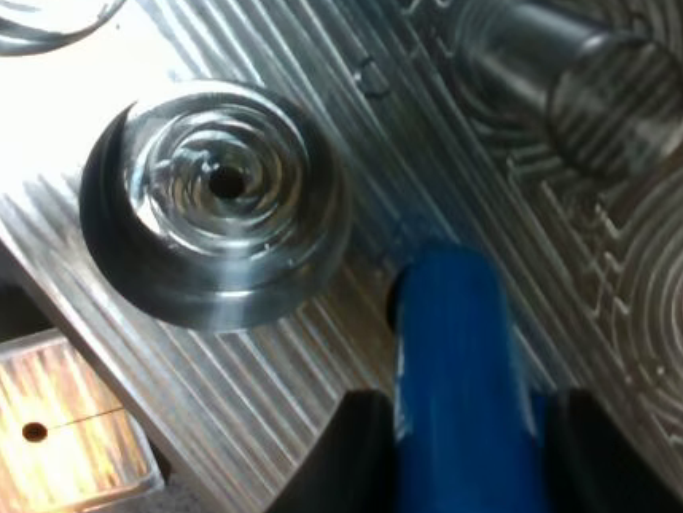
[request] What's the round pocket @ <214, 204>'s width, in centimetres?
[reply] 4.1
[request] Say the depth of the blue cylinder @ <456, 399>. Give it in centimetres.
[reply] 10.6
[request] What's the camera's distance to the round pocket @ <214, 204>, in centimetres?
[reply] 15.6
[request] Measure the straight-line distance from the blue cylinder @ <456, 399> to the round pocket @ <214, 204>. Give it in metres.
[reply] 0.065
